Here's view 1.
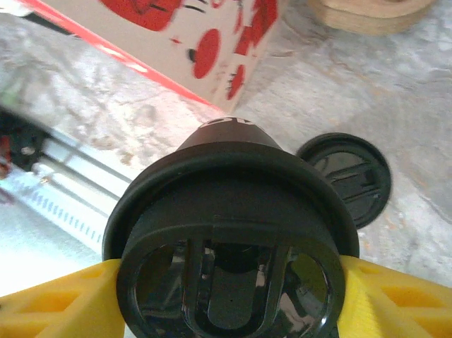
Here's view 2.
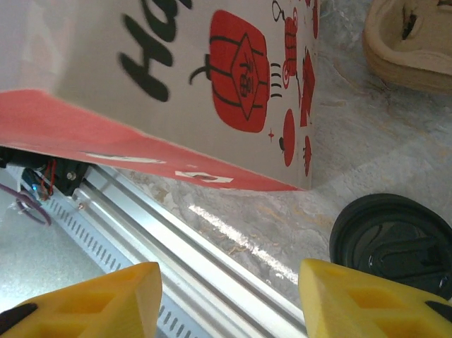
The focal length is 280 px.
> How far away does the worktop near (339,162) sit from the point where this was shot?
0.27m
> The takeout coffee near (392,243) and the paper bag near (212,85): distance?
0.18m
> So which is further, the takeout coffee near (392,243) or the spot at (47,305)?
the takeout coffee near (392,243)
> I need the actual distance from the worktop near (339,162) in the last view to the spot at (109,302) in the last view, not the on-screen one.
0.25m
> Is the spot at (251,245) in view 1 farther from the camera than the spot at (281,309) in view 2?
no
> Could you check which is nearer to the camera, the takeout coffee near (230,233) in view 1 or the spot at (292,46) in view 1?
the takeout coffee near (230,233) in view 1
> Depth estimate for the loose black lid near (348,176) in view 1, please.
0.23m
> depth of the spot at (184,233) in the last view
0.34m
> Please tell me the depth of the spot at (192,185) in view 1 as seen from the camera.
0.08m
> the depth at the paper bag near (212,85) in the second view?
0.09m
